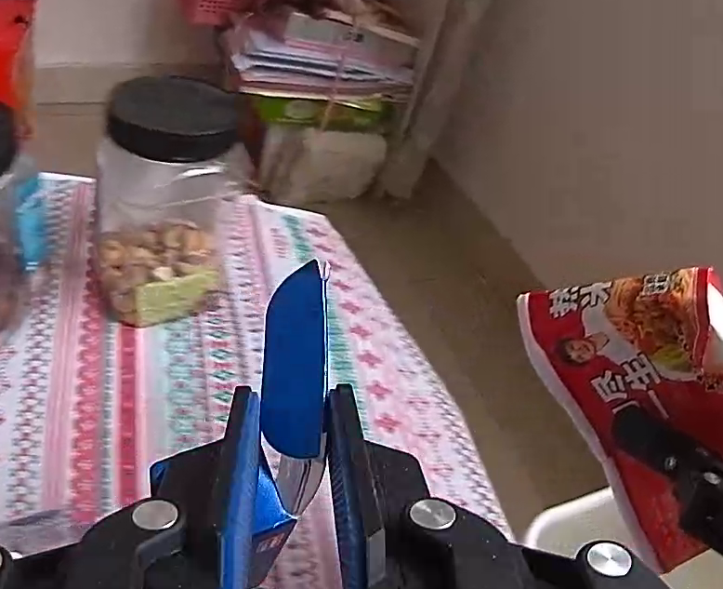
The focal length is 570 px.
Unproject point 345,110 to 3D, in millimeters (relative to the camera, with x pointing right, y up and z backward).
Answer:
(-24, 320, -962)

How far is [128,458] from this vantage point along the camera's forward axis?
1.090 ft

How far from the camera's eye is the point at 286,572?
0.31 metres

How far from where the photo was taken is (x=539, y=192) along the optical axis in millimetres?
937

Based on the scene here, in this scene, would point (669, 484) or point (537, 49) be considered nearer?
point (669, 484)

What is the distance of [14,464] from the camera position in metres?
0.30

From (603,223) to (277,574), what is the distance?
72.4cm

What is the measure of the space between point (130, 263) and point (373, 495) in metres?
0.34

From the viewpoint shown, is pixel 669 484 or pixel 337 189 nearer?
pixel 669 484

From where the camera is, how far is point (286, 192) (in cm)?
101.6

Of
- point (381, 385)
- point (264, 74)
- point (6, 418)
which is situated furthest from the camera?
point (264, 74)

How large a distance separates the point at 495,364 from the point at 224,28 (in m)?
0.79

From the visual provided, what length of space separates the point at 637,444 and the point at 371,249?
0.83 m

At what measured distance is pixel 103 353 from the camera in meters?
0.38

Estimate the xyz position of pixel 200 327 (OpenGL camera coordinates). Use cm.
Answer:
(-12.3, -2.6, -42.7)

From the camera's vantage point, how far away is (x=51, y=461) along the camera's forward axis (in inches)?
12.19

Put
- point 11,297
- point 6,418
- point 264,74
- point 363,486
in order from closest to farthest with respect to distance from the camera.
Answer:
1. point 363,486
2. point 6,418
3. point 11,297
4. point 264,74

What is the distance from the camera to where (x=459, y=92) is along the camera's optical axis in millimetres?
1083

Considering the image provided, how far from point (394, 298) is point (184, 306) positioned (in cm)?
55.5

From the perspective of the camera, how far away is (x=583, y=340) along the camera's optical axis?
219mm

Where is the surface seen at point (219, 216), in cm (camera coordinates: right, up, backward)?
(-9.9, 5.5, -39.1)

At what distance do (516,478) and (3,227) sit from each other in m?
0.68

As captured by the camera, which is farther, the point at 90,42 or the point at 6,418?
the point at 90,42
